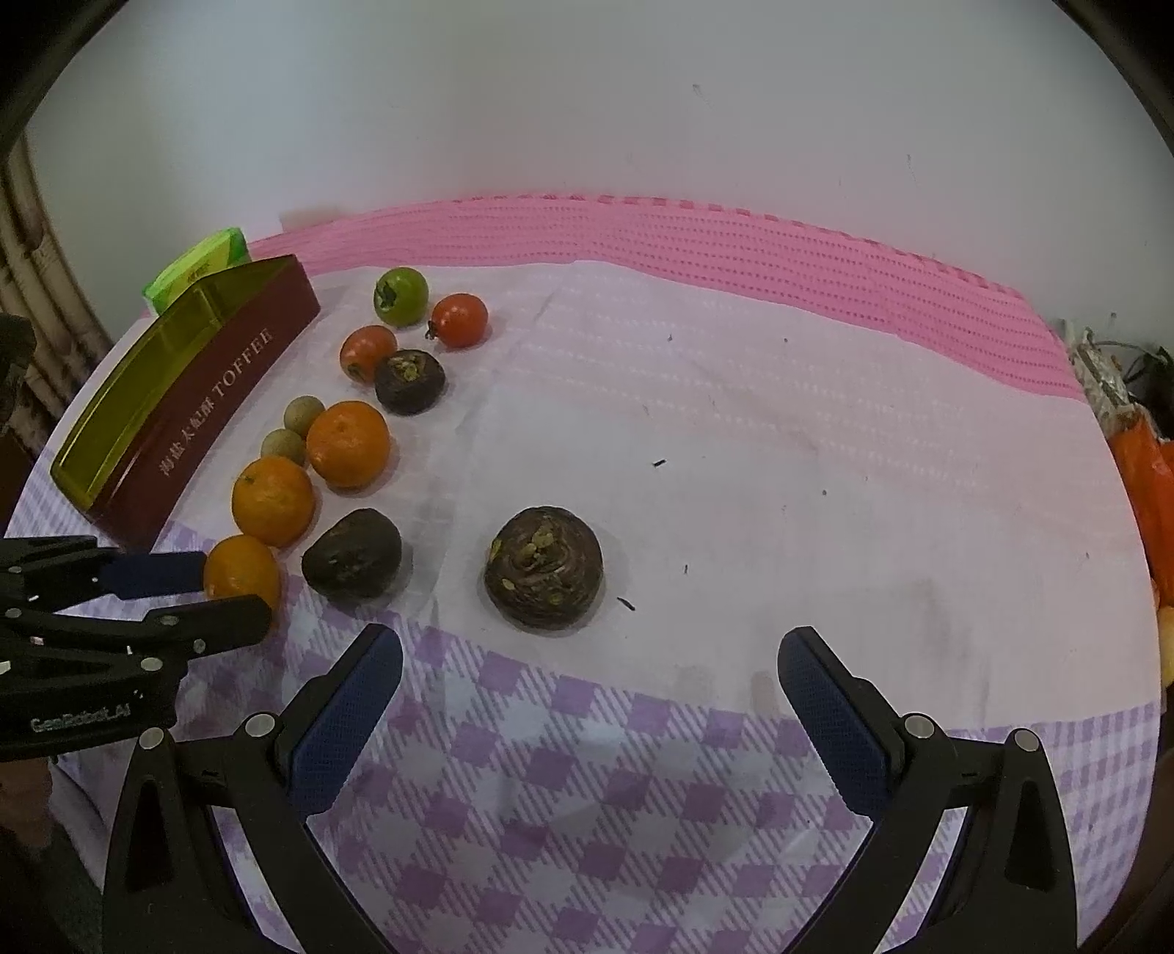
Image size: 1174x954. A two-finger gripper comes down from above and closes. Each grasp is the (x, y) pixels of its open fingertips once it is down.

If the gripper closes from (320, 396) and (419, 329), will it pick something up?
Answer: Yes

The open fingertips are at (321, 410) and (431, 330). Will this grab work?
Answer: No

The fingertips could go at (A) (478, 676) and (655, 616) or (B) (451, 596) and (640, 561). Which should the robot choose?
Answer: B

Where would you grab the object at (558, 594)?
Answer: [[460, 597], [627, 547]]

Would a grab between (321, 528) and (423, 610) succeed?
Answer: Yes

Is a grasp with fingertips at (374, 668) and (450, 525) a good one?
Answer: No

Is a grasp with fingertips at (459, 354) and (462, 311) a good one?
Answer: Yes

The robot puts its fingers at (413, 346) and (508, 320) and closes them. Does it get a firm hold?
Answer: Yes

